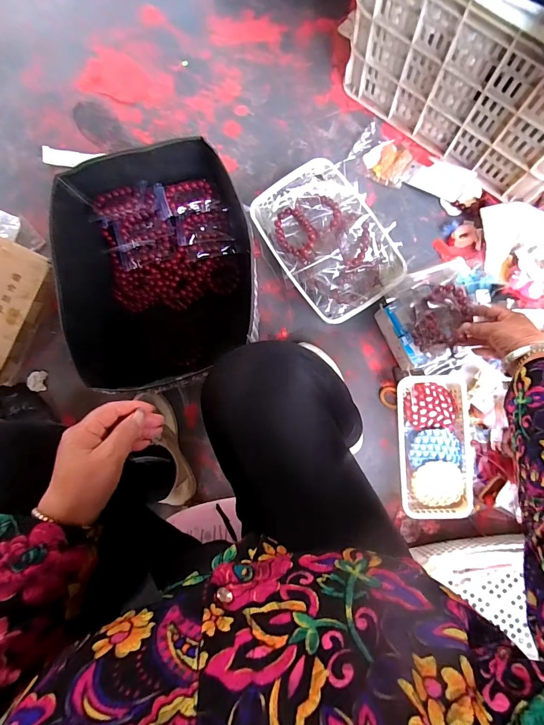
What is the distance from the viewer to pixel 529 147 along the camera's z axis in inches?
25.52

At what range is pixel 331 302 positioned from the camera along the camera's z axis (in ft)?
2.316

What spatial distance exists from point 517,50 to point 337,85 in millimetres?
404

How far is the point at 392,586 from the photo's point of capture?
0.226m

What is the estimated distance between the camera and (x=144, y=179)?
707mm

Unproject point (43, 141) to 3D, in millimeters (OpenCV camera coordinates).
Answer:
(-540, -524, 857)

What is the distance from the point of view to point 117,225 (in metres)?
0.745

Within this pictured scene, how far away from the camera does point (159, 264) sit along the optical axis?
0.767m

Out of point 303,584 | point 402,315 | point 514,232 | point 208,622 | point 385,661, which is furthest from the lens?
point 514,232

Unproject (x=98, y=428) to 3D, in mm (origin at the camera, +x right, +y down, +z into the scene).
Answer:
(-162, 62, 339)

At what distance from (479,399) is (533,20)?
1.895 ft

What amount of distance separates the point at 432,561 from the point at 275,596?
53.9 cm

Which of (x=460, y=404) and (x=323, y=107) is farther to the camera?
(x=323, y=107)

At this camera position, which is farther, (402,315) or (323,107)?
(323,107)

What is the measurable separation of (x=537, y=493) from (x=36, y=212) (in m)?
1.056

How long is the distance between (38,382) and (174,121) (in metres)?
0.675

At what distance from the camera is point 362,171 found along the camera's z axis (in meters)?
0.802

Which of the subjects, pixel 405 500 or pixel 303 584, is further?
pixel 405 500

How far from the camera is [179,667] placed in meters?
0.191

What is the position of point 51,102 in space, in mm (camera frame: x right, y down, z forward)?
(-517, -611, 849)

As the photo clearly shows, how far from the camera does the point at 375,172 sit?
31.28 inches

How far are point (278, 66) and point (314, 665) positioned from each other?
1.072 m

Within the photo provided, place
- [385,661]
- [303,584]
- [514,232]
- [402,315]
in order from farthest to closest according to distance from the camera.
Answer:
[514,232], [402,315], [303,584], [385,661]
